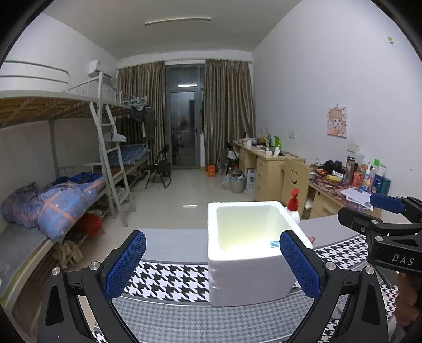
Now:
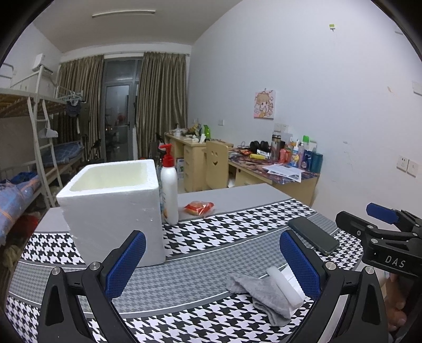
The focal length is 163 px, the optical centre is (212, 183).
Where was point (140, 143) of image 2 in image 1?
[208, 150]
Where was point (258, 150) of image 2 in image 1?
[333, 171]
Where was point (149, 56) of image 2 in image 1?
[212, 63]
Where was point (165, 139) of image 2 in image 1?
[234, 147]
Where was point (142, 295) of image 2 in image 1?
[269, 327]
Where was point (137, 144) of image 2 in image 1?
[204, 151]
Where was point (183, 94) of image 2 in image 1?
[250, 102]
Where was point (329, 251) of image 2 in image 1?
[392, 285]
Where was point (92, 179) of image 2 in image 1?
[218, 220]
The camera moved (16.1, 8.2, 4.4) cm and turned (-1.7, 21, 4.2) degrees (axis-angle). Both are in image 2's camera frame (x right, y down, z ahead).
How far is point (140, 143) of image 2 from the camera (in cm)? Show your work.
In image 1: (208, 150)
Lens distortion: too large to triangulate
Depth ≈ 333.2 cm
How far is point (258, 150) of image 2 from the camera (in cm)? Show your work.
In image 1: (333, 171)
Lens distortion: too large to triangulate
Depth ≈ 130.9 cm
